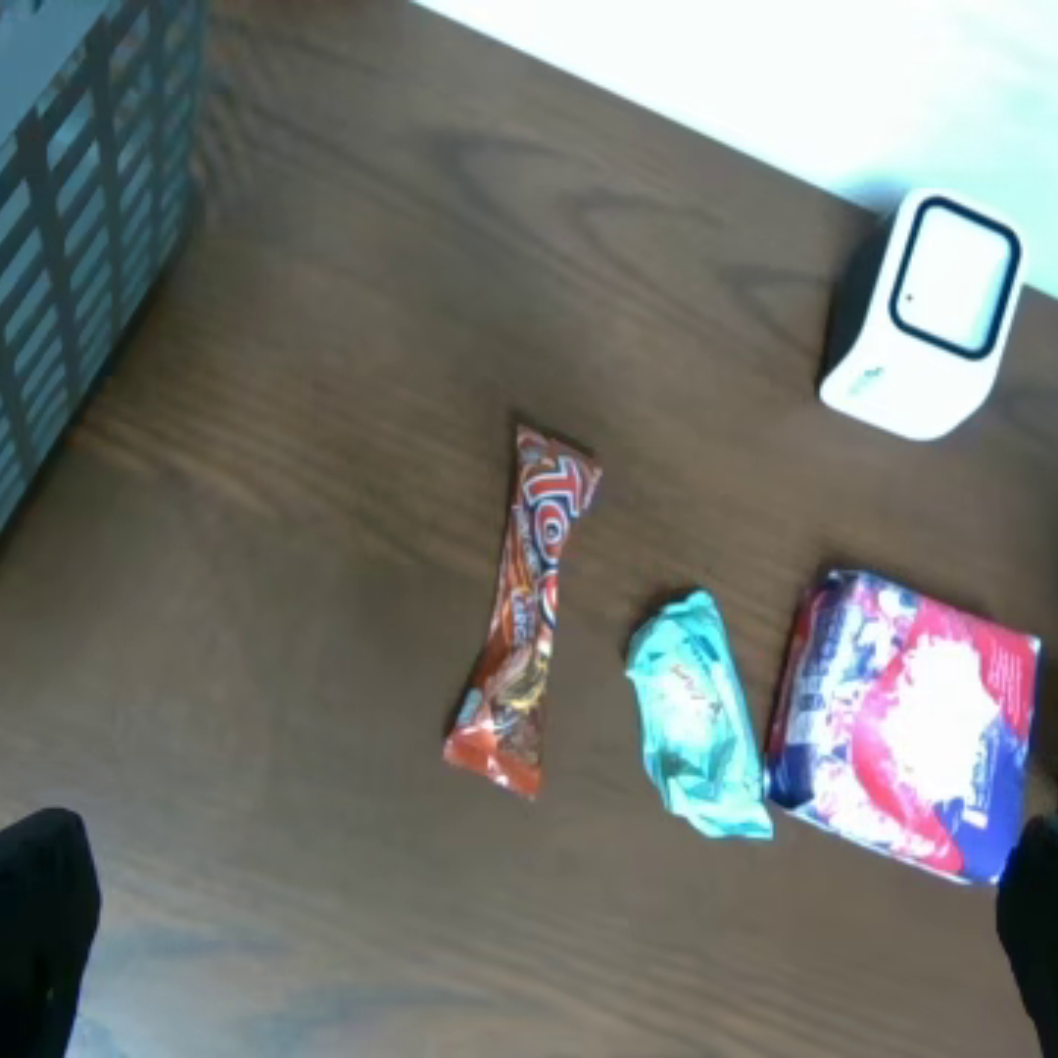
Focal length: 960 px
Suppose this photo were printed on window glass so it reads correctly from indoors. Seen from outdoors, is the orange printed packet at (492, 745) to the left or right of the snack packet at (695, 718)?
right

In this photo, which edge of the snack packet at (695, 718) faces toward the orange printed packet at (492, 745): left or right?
left

